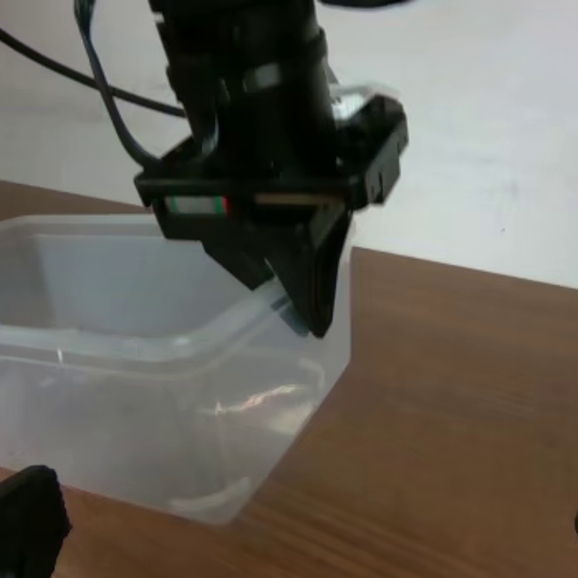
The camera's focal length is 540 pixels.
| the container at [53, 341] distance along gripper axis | 0.122 metres |
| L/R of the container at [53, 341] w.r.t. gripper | Left |
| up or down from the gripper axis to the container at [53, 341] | Down |
